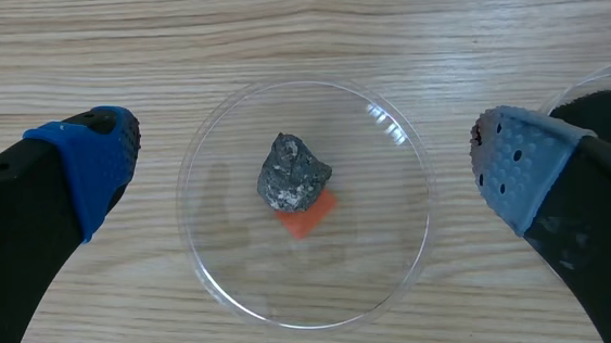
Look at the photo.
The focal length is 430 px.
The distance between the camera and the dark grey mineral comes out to sixteen centimetres.
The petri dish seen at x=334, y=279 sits sixteen centimetres from the camera.
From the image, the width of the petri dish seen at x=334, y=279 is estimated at ten centimetres.
